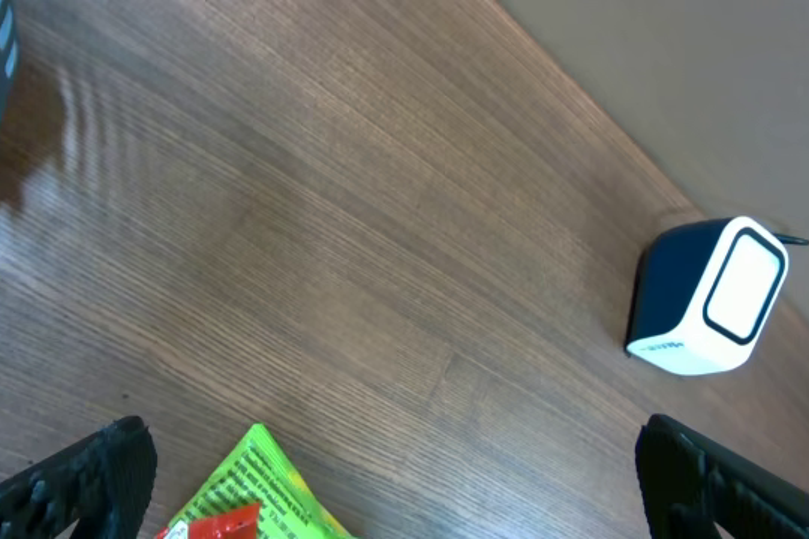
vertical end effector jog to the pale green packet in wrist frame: 118mm down
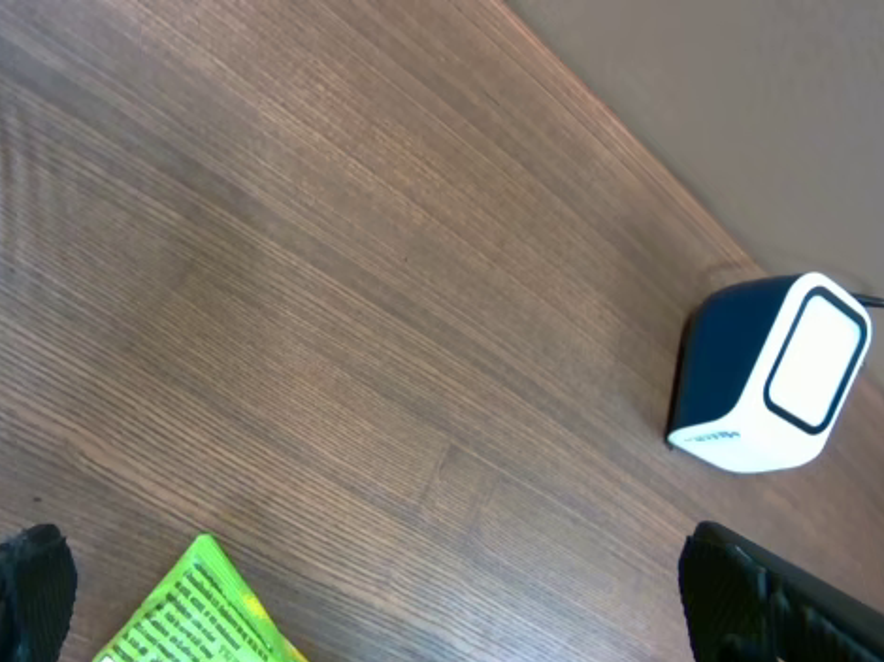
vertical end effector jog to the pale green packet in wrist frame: 128mm down
